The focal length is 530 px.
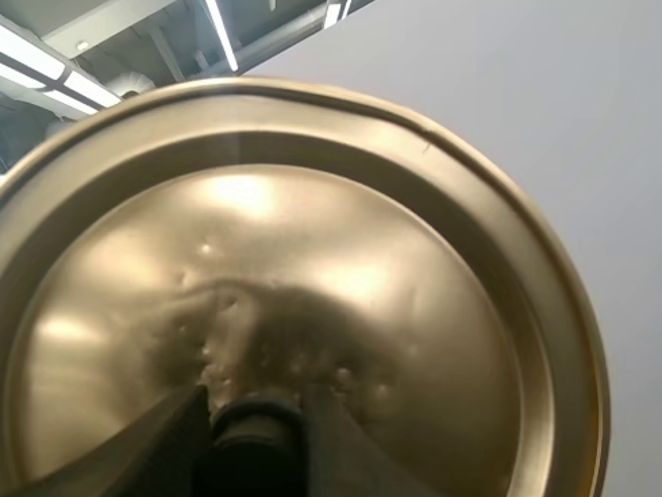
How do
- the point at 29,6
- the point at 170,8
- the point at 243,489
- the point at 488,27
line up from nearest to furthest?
the point at 243,489 < the point at 488,27 < the point at 29,6 < the point at 170,8

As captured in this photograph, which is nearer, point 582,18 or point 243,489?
point 243,489

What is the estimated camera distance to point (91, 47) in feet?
9.879

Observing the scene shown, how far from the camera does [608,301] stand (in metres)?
0.393

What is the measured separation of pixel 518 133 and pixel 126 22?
2.991 meters

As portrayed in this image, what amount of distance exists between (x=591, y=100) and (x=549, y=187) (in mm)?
65

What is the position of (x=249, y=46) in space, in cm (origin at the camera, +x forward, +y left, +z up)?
(327.7, 50.5, 124.2)

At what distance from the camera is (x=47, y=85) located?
2435mm

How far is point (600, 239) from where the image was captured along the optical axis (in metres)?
0.387

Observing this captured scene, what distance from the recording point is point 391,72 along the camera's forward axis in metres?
0.361

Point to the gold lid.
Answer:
(264,293)

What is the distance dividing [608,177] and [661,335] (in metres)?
0.130

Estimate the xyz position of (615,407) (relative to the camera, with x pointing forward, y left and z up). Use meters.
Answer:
(0.404, -0.219, -0.123)

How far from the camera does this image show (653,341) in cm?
40.1

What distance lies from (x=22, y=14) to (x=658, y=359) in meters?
3.124

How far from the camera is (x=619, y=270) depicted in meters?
0.391

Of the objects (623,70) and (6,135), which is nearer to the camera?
(623,70)

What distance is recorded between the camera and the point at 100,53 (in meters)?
3.084
